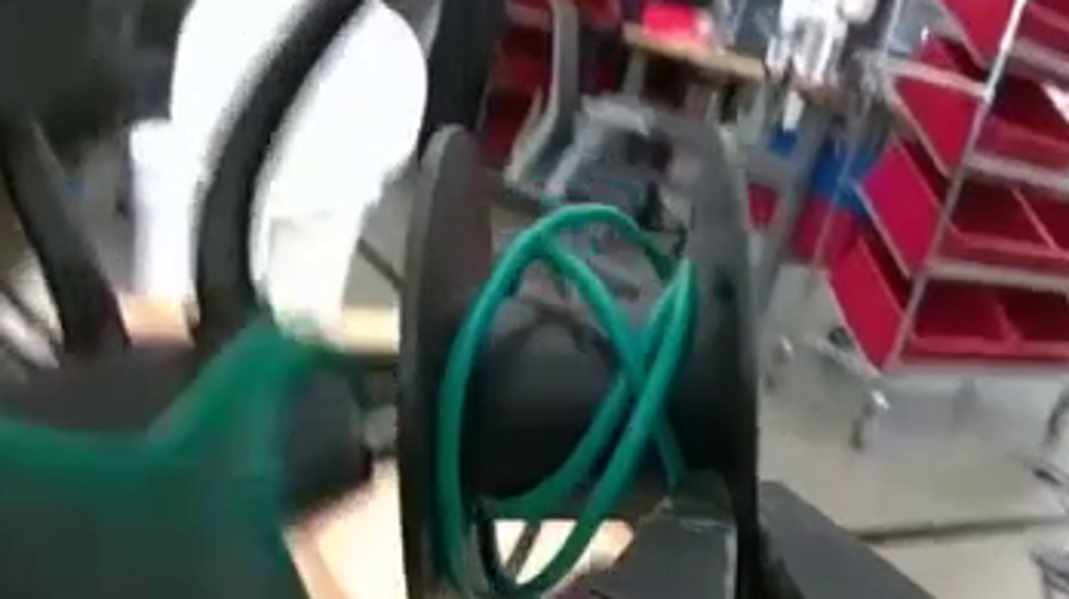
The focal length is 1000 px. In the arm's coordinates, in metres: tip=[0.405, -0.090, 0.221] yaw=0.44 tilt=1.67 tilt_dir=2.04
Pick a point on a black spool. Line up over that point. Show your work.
Black spool: at (563, 403)
Going straight down, the gripper lands at: (740, 514)
Error right in the picture ≈ -0.022 m
Error up in the picture ≈ 0.007 m
Picture right, in the arm's axes = (cos(yaw), sin(yaw)) = (cos(0.44), sin(0.44)) = (0.905, 0.426)
Picture up, in the arm's axes = (-sin(yaw), cos(yaw)) = (-0.426, 0.905)
Move = error right × picture right + error up × picture up = -0.022 × (0.905, 0.426) + 0.007 × (-0.426, 0.905) = (-0.023, -0.003) m
Goal = tip + move = (0.405, -0.090) + (-0.023, -0.003) = (0.382, -0.093) m
Length of the move = √((-0.023)² + (-0.003)²) = 0.023 m
Lined up to begin with (within 0.02 m)? 0.023 ≥ 0.02, so no
